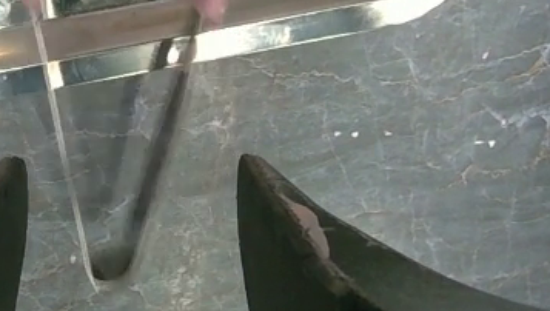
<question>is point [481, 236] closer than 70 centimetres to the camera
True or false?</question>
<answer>True.</answer>
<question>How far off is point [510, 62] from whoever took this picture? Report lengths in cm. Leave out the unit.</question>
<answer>27</answer>
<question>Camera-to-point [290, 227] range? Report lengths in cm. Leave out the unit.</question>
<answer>10</answer>
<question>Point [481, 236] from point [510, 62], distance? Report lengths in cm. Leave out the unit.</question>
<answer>9</answer>
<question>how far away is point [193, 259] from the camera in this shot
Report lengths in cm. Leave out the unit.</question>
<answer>28</answer>
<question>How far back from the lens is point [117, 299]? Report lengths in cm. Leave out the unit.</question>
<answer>28</answer>
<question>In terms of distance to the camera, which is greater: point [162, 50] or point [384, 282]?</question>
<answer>point [162, 50]</answer>
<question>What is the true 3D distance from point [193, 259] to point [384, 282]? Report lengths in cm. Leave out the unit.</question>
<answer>21</answer>
